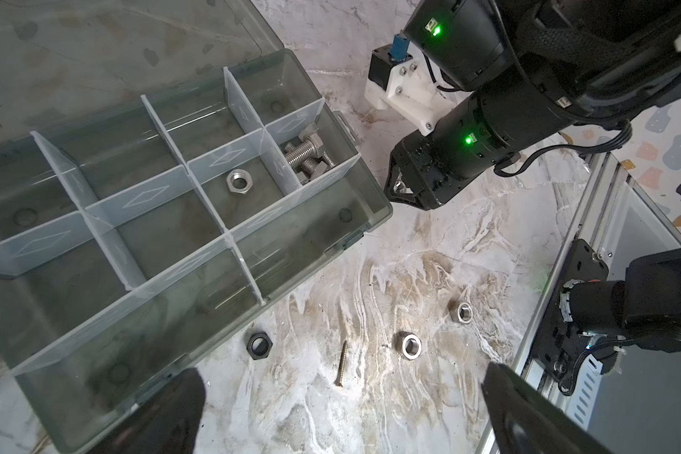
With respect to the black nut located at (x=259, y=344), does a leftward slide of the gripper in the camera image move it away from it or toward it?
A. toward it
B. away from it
A
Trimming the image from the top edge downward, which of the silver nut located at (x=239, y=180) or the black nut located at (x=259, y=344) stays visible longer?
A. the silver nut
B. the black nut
B
